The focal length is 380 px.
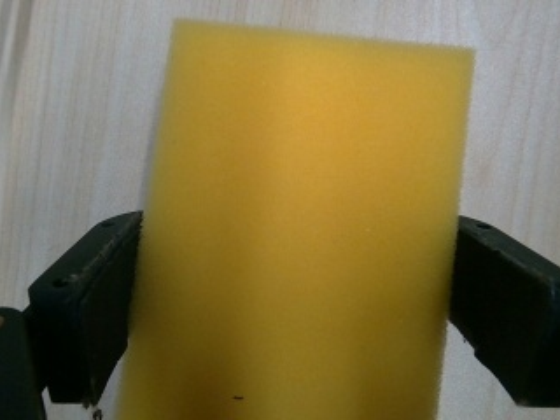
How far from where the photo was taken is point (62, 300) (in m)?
0.060

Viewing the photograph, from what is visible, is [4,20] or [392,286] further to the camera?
[4,20]

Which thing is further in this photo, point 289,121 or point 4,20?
point 4,20

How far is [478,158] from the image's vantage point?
0.122 meters

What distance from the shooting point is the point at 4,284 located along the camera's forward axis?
0.376 feet

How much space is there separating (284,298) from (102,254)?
1.44 inches

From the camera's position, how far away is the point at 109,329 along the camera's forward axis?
71mm

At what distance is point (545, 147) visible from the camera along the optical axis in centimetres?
12.3

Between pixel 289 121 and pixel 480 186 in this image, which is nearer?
pixel 289 121

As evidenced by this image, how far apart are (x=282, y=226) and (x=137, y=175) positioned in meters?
0.066

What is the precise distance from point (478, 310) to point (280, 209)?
4.7 cm

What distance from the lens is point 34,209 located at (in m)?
0.116

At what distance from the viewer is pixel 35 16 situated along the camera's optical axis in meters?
0.120

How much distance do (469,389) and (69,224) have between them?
13.4 cm

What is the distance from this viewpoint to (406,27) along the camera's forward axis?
0.407 feet

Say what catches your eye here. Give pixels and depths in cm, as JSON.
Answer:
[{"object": "yellow sponge", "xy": [296, 228], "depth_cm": 7.3}]

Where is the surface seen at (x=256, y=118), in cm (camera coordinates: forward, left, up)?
(7.2, 0.5, 1.7)

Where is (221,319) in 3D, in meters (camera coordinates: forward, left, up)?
(0.073, 0.011, -0.021)
